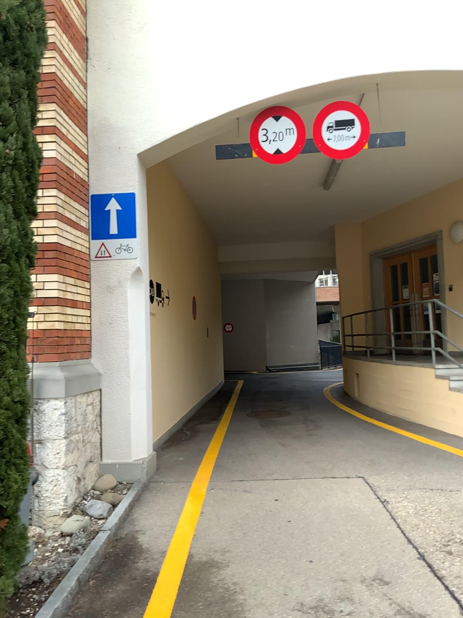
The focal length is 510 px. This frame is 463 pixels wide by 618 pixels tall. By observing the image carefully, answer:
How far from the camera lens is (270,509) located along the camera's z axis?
4.23 meters

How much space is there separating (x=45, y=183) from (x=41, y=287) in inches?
36.2

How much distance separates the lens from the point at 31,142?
276 centimetres

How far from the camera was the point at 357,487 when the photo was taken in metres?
4.64

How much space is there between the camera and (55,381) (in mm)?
4359

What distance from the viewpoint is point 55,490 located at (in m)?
4.32

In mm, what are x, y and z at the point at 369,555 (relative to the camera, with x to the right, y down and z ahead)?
(922, 1683, 3406)

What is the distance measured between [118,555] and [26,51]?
3241 mm

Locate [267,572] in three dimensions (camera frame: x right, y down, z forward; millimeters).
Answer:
(236, 1715, 3252)

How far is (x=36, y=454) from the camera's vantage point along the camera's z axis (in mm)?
4250

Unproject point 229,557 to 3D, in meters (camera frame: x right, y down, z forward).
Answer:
(-0.01, 1.73, 3.46)

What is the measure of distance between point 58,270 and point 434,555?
3700mm

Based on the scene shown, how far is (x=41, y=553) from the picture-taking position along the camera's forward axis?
3.48 metres

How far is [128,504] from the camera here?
4430 mm

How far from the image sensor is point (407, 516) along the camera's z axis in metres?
4.00
